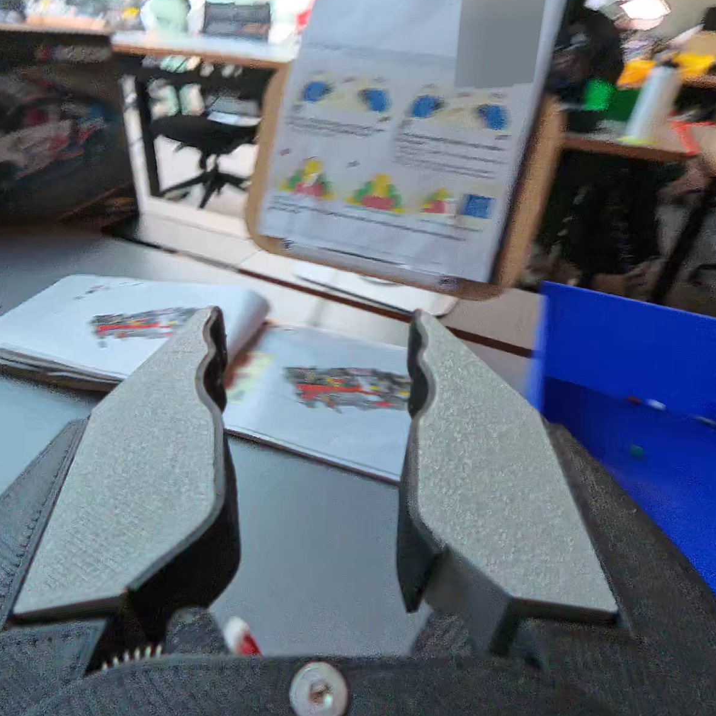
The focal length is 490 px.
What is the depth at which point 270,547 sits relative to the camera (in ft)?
1.117

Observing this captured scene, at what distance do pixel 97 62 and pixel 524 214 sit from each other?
2.073 ft

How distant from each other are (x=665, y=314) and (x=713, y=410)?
11.3cm

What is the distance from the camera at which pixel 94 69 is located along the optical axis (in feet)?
2.235

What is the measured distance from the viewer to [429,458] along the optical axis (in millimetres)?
85

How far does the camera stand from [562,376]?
1.788 ft

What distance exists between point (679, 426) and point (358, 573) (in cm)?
36.6

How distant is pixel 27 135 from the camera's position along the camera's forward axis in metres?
0.682

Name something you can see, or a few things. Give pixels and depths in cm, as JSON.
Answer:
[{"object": "open instruction book", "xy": [303, 382], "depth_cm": 49.0}, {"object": "stand", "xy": [416, 93], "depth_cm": 56.5}]

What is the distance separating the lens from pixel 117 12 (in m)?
3.900

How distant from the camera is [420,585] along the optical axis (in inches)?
2.97

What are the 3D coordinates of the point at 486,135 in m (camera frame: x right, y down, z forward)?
(0.139, -0.244, 0.552)

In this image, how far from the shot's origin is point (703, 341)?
0.486 m

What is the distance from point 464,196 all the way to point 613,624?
21.53 inches

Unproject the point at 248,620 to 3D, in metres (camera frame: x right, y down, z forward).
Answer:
(-0.069, 0.164, 0.298)
